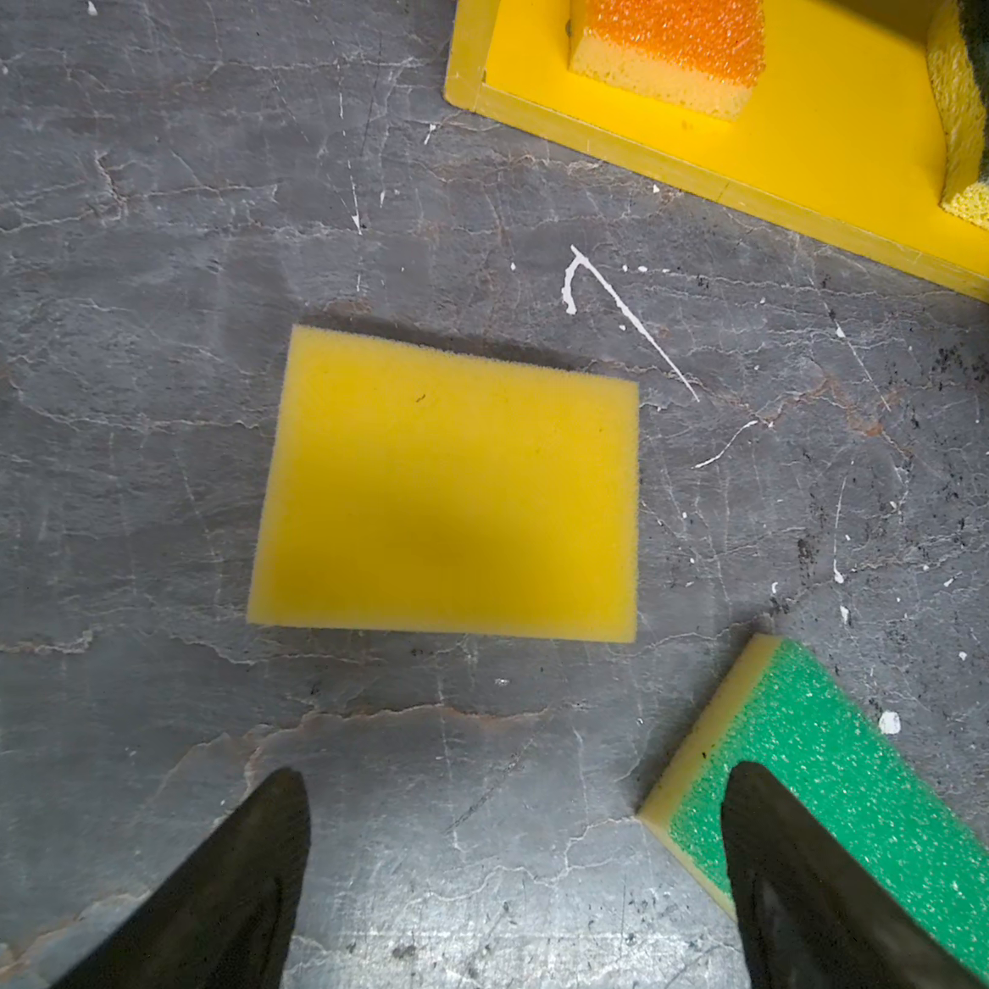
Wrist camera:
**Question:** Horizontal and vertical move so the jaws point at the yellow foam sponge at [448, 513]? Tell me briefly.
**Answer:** Slide 1.6 cm to the left and 1.6 cm up.

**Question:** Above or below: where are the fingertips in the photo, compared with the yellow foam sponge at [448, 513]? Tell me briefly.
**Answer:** In the photo, the fingertips are below the yellow foam sponge at [448, 513].

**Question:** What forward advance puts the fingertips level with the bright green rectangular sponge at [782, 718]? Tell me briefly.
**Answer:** Roughly 6.1 cm.

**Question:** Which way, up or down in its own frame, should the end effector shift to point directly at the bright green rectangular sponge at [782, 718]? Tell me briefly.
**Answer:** It's down in the gripper's frame.

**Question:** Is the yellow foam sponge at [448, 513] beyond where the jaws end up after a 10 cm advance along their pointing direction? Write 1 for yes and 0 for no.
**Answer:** 0

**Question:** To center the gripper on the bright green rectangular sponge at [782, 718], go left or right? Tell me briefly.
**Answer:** Right for the bright green rectangular sponge at [782, 718].

